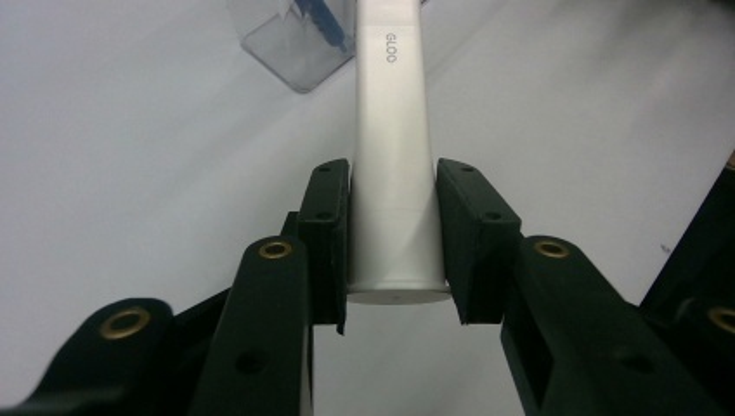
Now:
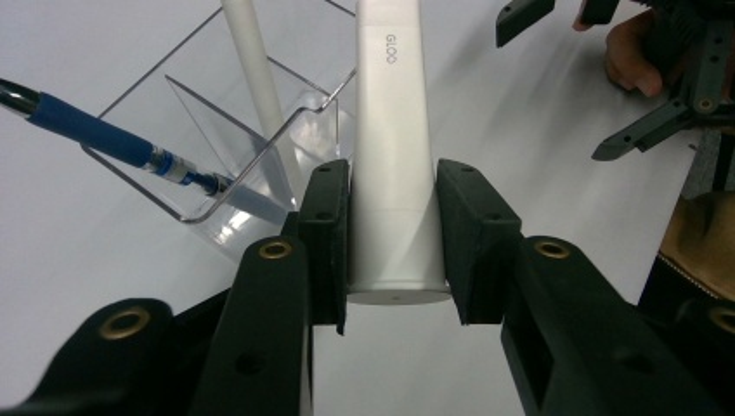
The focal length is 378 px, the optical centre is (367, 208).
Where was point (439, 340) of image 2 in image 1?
hidden
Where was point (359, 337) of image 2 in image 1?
hidden
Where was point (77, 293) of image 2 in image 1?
[121, 85]
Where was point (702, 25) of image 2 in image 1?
out of view
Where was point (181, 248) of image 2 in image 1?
[230, 64]
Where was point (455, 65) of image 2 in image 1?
out of view
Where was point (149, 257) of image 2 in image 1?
[198, 66]
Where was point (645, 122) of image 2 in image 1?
moved
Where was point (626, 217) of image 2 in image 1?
[699, 110]
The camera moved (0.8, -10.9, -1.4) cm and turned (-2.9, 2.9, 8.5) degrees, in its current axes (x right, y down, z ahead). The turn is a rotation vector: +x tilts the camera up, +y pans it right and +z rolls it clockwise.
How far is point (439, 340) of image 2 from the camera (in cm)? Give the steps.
Same point in image 1: hidden, so can't triangulate
Depth by eye ≈ 22.0 cm
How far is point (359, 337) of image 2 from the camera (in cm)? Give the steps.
Same point in image 1: hidden, so can't triangulate
Depth by eye ≈ 21.9 cm
